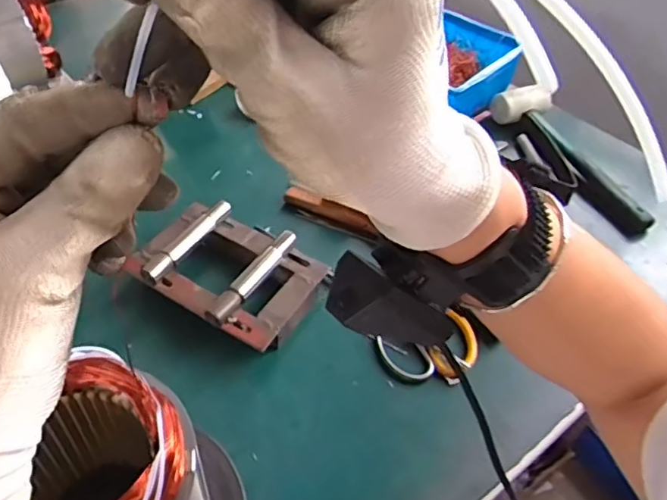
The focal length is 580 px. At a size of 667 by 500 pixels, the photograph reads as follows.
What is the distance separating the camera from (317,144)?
165 millimetres

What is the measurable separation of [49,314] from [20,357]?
0.015m

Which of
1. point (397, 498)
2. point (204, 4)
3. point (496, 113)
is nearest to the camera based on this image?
point (204, 4)

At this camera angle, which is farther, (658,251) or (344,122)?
(658,251)

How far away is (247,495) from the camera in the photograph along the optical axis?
502 mm

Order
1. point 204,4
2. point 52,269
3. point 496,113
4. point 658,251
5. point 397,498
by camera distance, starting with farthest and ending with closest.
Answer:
point 496,113 > point 658,251 > point 397,498 > point 52,269 > point 204,4

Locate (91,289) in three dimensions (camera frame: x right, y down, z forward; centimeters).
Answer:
(-27.5, 4.5, 63.7)

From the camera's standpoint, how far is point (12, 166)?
17.0cm

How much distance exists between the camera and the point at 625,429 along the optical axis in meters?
0.329

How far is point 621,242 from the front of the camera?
77.4 centimetres

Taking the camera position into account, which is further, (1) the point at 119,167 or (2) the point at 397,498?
(2) the point at 397,498

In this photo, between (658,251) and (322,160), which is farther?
(658,251)

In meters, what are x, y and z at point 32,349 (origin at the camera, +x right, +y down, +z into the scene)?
(-0.091, 0.030, 0.168)

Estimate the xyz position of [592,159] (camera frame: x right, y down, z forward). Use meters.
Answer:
(0.365, -0.130, 0.853)

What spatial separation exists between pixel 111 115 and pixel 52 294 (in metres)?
0.057

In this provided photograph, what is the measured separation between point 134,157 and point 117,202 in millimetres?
15

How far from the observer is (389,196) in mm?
187

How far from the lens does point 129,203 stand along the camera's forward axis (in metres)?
0.182

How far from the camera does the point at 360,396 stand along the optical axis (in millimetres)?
585

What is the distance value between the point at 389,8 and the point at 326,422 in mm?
473

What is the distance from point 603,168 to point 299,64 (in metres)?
0.788

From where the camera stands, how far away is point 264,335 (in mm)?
583

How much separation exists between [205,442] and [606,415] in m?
0.334
